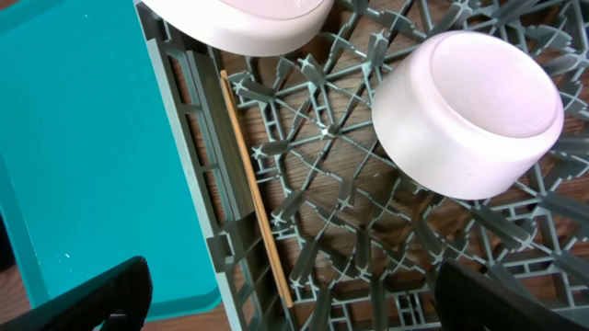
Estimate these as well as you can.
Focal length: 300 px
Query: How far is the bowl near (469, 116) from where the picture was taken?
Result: Somewhere near 6.6 inches.
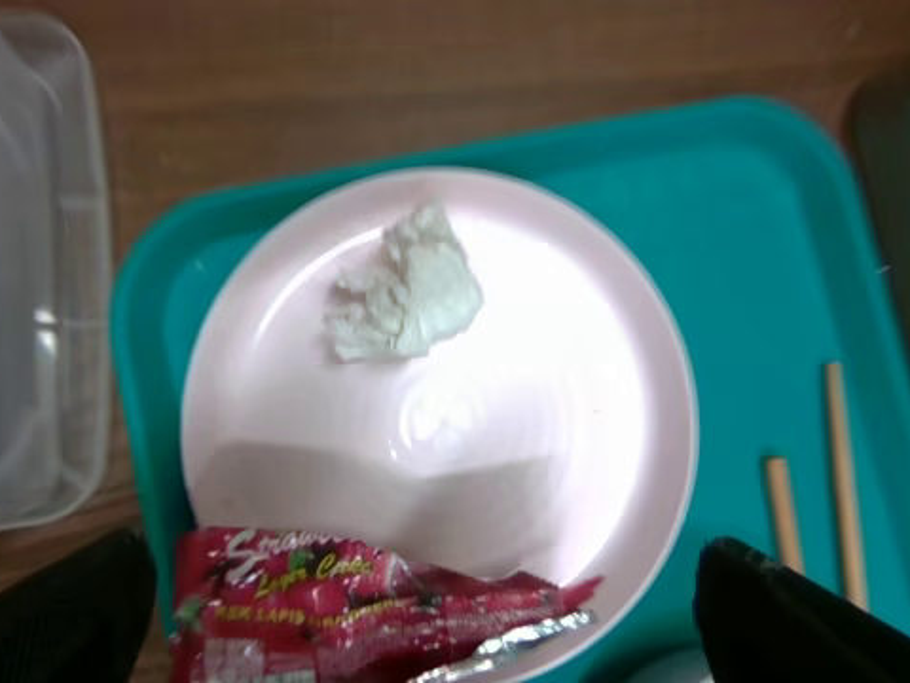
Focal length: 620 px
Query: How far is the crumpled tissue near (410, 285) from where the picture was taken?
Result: Somewhere near 9.0 inches.
